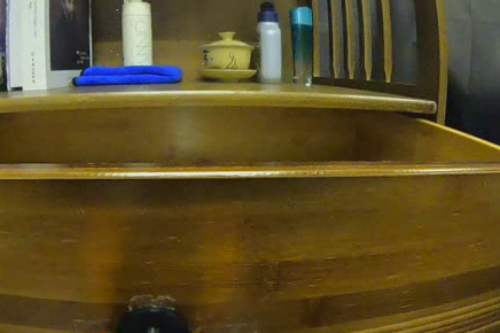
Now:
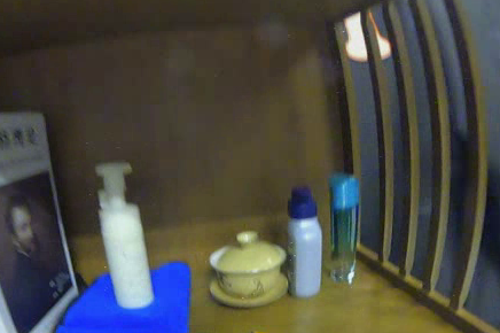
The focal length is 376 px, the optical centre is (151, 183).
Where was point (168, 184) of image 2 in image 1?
[172, 9]
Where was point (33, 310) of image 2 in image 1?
[64, 57]
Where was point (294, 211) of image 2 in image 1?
[261, 17]
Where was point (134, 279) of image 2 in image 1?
[141, 50]
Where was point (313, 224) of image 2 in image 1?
[275, 25]
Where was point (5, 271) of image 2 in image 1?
[54, 17]
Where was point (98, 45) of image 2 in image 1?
out of view
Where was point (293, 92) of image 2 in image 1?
out of view
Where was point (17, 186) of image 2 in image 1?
out of view
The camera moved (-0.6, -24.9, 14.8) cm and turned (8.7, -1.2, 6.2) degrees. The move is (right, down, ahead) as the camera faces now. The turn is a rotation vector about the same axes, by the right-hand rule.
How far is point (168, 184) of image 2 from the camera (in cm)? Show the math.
Same point in image 1: (172, 9)
Lens distortion: too large to triangulate
Depth by eye ≈ 47.3 cm
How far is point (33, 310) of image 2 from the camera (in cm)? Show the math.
Same point in image 1: (64, 57)
Lens distortion: too large to triangulate
Depth by eye ≈ 33.9 cm
